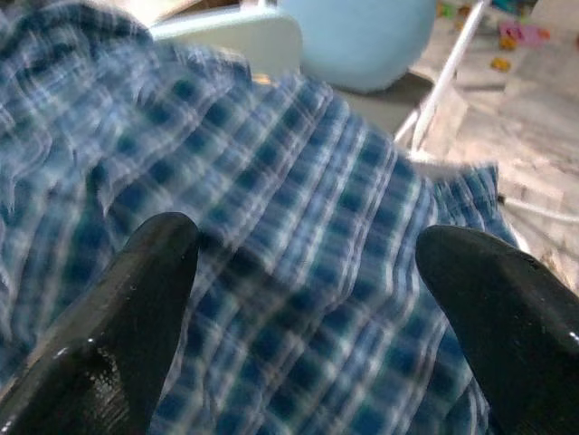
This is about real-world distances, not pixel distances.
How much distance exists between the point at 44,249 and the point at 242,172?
2.73 inches

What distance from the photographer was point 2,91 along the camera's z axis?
0.199m

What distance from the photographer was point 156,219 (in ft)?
0.311

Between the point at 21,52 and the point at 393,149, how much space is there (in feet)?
0.714

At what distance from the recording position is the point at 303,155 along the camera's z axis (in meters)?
0.158

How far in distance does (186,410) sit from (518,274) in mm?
105

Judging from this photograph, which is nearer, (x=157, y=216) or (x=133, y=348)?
(x=133, y=348)

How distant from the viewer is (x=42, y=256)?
0.384ft

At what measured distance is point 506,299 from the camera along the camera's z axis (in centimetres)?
6.8

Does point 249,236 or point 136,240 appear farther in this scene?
point 249,236

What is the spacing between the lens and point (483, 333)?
0.246 ft

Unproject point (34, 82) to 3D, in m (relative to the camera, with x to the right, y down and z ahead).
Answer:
(-0.141, -0.073, 0.199)

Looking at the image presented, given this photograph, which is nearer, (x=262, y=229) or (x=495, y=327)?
(x=495, y=327)

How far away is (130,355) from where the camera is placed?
6.2cm

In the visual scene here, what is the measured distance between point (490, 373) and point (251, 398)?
0.079 metres

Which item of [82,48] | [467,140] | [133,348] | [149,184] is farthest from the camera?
[467,140]

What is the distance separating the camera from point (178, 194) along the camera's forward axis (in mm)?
124

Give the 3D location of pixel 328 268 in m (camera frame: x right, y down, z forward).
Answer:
(0.013, 0.018, 0.130)

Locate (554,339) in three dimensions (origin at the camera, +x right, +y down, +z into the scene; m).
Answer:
(0.041, 0.019, 0.058)

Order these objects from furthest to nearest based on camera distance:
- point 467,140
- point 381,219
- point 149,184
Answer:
point 467,140 > point 381,219 > point 149,184

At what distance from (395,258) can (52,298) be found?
0.393 ft

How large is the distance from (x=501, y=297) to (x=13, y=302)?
138 mm

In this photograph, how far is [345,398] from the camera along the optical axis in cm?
12.4
